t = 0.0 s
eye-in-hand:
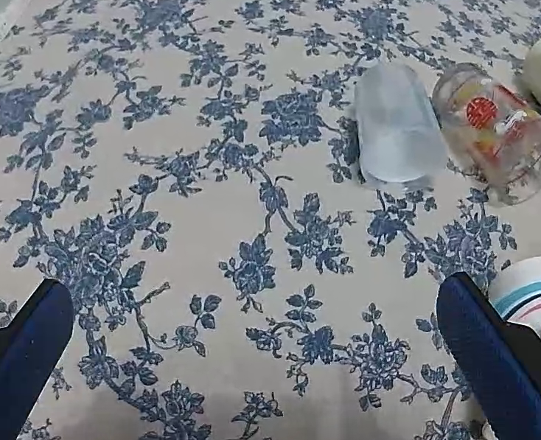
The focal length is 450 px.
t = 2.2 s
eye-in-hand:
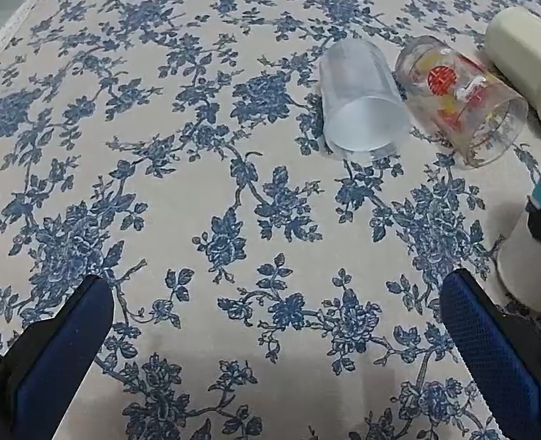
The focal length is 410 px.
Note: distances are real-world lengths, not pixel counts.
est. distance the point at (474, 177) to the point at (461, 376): 0.15 m.
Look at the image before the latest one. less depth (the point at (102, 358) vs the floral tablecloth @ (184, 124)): The point at (102, 358).
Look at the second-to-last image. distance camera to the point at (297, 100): 0.35 m.
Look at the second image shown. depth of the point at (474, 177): 0.28 m.
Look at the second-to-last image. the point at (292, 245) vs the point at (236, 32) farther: The point at (236, 32).
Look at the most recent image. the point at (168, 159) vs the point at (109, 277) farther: The point at (168, 159).
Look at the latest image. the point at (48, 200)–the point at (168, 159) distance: 0.09 m.
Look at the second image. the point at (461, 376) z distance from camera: 0.19 m.
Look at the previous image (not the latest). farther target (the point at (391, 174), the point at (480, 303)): The point at (391, 174).
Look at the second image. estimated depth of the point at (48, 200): 0.25 m.
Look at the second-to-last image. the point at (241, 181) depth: 0.30 m.
